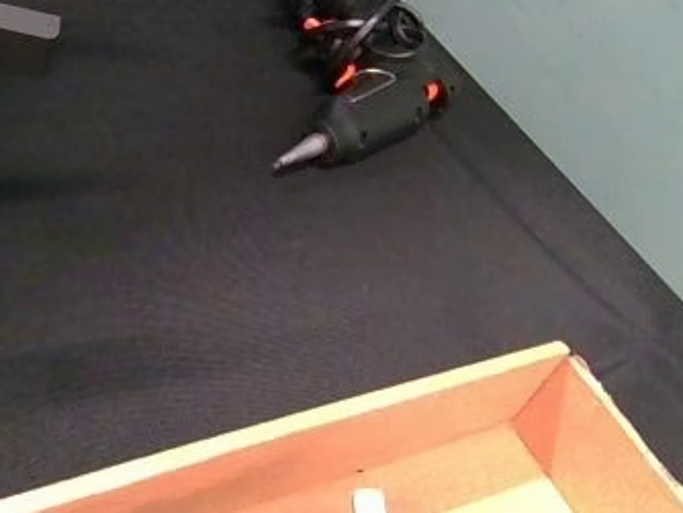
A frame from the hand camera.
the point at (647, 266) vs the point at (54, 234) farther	The point at (647, 266)
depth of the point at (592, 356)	0.330 meters
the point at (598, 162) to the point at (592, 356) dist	0.417 meters
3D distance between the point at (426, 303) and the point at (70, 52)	0.193 meters
